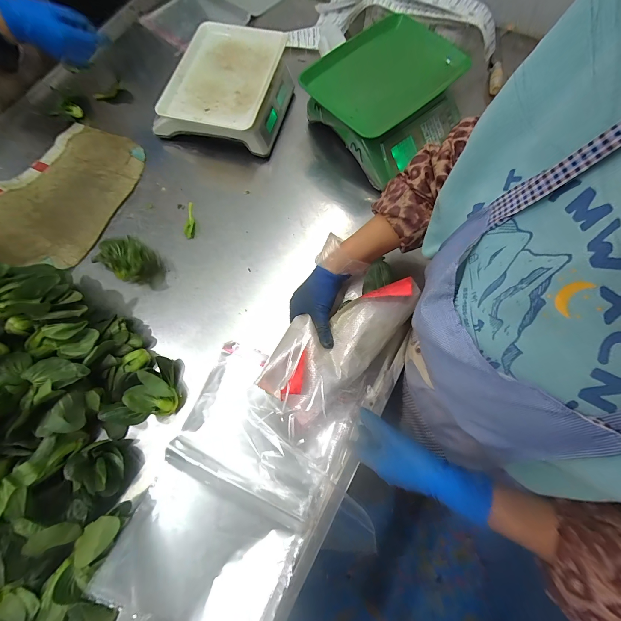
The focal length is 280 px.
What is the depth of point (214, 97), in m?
0.572
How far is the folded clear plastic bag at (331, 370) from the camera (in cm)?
41.3
